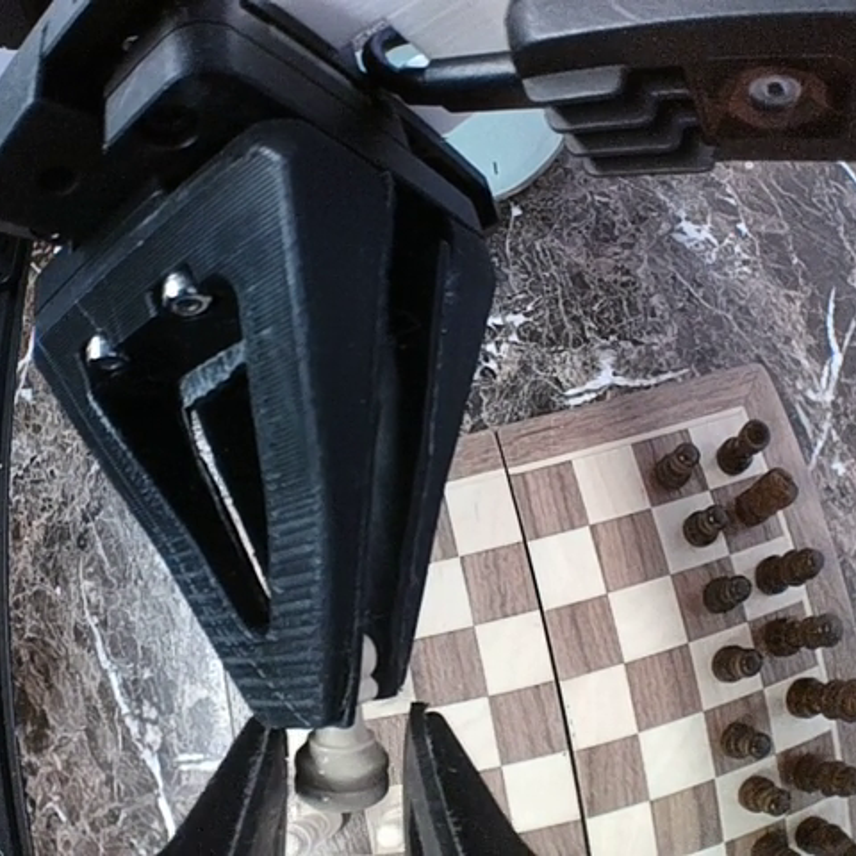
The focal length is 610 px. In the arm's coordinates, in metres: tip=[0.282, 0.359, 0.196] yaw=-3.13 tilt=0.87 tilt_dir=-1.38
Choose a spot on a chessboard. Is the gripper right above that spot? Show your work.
Chessboard: pixel (567, 637)
Where the gripper would land: (346, 739)
Gap right in the image ≈ 0.060 m
Gap up in the image ≈ 0.023 m
Image right, in the arm's axes = (cos(yaw), sin(yaw)) = (cos(-3.13), sin(-3.13)) = (-1.000, -0.012)
Image up, in the arm's axes = (-sin(yaw), cos(yaw)) = (0.012, -1.000)
Move = gap right × image right + gap up × image up = 0.060 × (-1.000, -0.012) + 0.023 × (0.012, -1.000) = (-0.060, -0.024) m
Target = tip + move = (0.282, 0.359) + (-0.060, -0.024) = (0.222, 0.335) m
Distance to move = √((-0.060)² + (-0.024)²) = 0.065 m
Lined up (within 0.02 m)? 0.065 ≥ 0.02, so no
